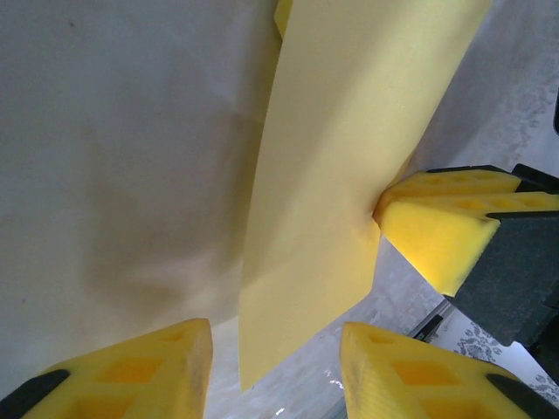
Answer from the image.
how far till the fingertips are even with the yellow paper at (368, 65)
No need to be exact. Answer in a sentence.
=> The along-axis distance from the fingertips to the yellow paper at (368, 65) works out to 4 cm.
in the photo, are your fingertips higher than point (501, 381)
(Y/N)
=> Y.
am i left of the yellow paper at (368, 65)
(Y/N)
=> Y
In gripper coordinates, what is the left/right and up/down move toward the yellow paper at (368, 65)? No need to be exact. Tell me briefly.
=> The gripper should go 3 cm right and 7 cm up.
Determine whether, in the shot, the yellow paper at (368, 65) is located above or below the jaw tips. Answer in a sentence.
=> In the shot, the yellow paper at (368, 65) is above the jaw tips.
